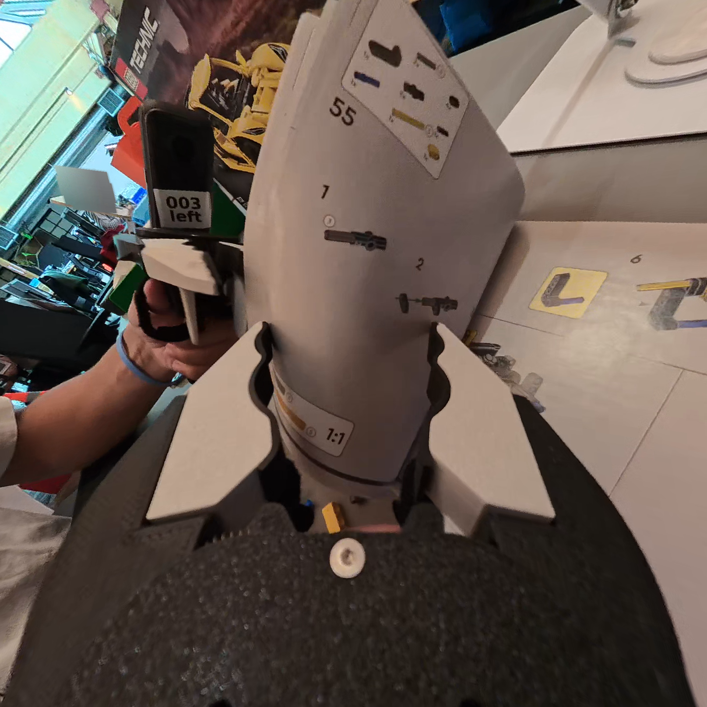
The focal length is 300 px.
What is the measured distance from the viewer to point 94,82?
4.69m

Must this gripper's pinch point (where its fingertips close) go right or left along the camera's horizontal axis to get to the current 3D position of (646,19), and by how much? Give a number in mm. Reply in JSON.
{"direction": "right", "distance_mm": 213}

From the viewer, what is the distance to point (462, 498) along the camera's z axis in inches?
2.54

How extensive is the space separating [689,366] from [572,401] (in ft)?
0.14

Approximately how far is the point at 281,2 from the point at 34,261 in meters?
6.44

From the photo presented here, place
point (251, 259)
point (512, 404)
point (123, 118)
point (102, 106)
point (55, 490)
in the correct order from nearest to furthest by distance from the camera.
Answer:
point (512, 404)
point (251, 259)
point (123, 118)
point (55, 490)
point (102, 106)

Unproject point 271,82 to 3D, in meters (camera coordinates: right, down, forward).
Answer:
(-0.085, -0.281, 0.308)

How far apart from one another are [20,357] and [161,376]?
124.5 cm

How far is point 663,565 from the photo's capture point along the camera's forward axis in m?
0.10

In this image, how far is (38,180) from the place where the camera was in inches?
181.76

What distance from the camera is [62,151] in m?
4.65

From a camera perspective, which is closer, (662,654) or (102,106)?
(662,654)

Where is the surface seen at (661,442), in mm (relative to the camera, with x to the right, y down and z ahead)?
(119, 34, 114)

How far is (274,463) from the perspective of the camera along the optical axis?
0.07 meters

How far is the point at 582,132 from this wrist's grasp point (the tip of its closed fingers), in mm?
219

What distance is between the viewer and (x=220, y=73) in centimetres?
33.0

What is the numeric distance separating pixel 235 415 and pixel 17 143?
7.19 meters

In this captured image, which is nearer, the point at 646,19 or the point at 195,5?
the point at 646,19

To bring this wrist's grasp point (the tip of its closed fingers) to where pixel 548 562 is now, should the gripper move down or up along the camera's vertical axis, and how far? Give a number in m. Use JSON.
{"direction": "down", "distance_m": 0.052}

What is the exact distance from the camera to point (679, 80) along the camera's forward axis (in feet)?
0.60

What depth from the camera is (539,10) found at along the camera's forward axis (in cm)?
157.3

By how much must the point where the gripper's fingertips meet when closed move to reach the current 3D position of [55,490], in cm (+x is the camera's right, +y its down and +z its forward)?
(-229.0, 106.6, 212.7)

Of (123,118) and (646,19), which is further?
(123,118)

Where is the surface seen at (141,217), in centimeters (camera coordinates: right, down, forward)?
(-152.9, -98.0, 214.3)

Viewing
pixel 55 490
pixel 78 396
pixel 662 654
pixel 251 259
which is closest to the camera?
pixel 662 654

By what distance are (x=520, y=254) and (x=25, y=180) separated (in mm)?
7126

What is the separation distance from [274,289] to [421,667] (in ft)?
0.40
